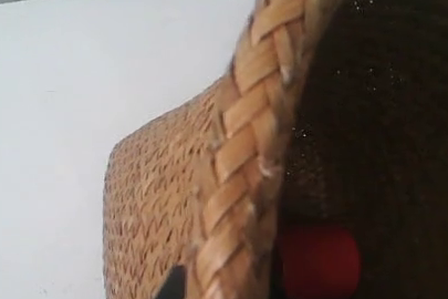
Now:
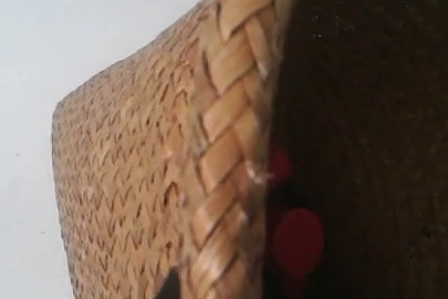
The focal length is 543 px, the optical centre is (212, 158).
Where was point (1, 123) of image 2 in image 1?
[34, 253]
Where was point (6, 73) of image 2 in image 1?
[41, 200]
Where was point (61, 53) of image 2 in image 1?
[96, 177]
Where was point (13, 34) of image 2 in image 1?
[50, 160]
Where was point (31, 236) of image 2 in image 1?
out of view
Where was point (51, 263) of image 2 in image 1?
out of view
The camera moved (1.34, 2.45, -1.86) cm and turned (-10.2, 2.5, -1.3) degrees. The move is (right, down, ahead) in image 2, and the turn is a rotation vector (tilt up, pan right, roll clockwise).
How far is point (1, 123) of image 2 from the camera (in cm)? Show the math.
In image 1: (34, 253)
Lens distortion: small
With the camera's turn undone = (34, 253) rotated by (10.2, -2.5, 1.3) degrees = (9, 152)
Parallax in y = 152 - 123 = 29 px
Pixels from centre = 152 - 158 = -6 px
Depth = (focal length * move down - pixels from centre * move ahead) / parallax = (543 * 2.45 - (-6) * (-1.86)) / 29 = (1330.35 - 11.16) / 29 = 1319.19 / 29 = 45.5 cm
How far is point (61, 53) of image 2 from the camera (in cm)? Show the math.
In image 1: (96, 177)
Lens distortion: small
With the camera's turn undone = (96, 177) rotated by (10.2, -2.5, 1.3) degrees = (70, 76)
Parallax in y = 76 - 53 = 23 px
Pixels from centre = 76 - 158 = -82 px
Depth = (focal length * move down - pixels from centre * move ahead) / parallax = (543 * 2.45 - (-82) * (-1.86)) / 23 = (1330.35 - 152.52) / 23 = 1177.83 / 23 = 51.2 cm
